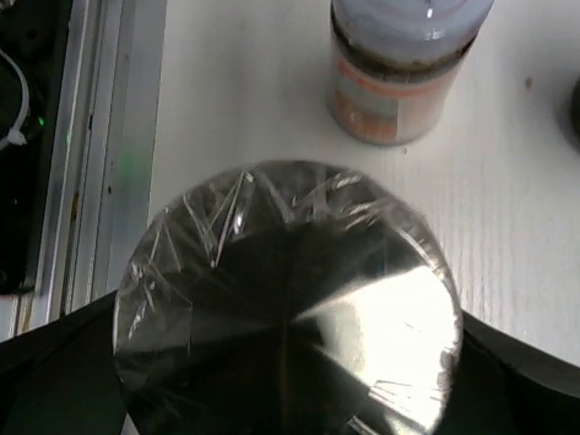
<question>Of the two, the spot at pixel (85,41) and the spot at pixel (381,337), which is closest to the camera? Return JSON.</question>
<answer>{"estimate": "spot at pixel (381,337)"}</answer>
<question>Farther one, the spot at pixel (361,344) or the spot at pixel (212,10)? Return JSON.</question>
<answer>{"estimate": "spot at pixel (212,10)"}</answer>
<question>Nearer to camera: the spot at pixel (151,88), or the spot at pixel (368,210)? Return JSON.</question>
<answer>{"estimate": "spot at pixel (368,210)"}</answer>
